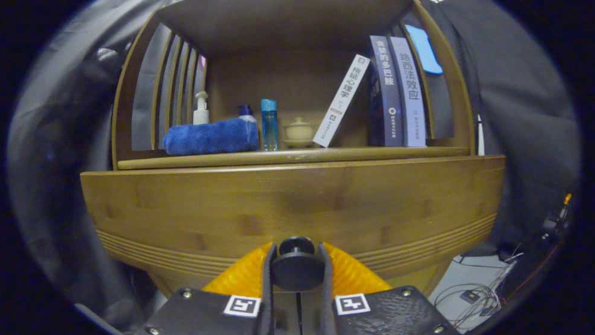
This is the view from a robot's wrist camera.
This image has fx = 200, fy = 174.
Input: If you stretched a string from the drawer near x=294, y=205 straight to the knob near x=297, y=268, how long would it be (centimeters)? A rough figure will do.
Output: 9
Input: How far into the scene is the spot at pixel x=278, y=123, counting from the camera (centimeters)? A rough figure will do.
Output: 56
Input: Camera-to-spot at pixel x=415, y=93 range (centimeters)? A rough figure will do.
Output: 28
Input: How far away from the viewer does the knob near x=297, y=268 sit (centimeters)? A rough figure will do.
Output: 11
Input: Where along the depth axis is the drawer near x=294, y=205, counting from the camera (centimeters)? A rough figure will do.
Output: 19
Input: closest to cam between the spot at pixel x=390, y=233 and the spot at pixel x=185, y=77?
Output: spot at pixel x=390, y=233
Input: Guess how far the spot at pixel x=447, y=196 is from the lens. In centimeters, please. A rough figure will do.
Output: 21
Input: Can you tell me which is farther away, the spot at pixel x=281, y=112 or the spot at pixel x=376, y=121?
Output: spot at pixel x=281, y=112
